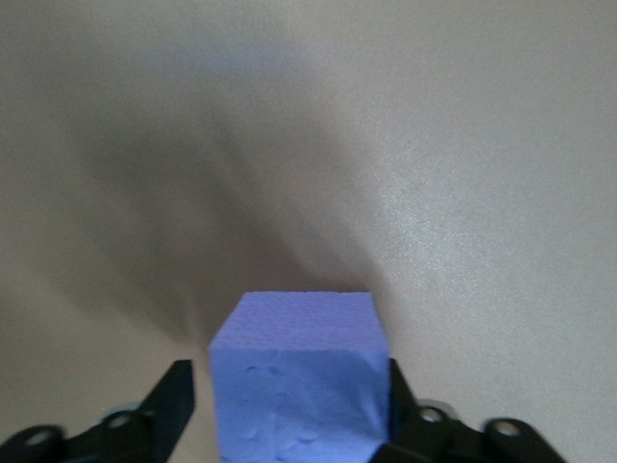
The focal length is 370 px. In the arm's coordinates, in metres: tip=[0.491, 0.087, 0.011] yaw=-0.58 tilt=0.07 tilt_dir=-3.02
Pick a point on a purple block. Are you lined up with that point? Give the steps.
Purple block: at (299, 386)
Going straight down, the gripper lands at: (286, 368)
Gap right in the image ~ 0.010 m
Gap up in the image ~ 0.018 m (as if seen from straight overhead; perspective puts the point's pixel below the landing spot)
Image right, in the arm's axes = (cos(yaw), sin(yaw)) = (cos(-0.58), sin(-0.58)) = (0.836, -0.548)
Image up, in the arm's axes = (-sin(yaw), cos(yaw)) = (0.548, 0.836)
Move = gap right * image right + gap up * image up = 0.010 * (0.836, -0.548) + 0.018 * (0.548, 0.836) = (0.018, 0.010) m
Target = tip + move = (0.491, 0.087) + (0.018, 0.010) = (0.509, 0.097) m
Length of the move = sqrt(0.018**2 + 0.010**2) = 0.021 m
Lined up (within 0.02 m)? 0.021 >= 0.02, so no
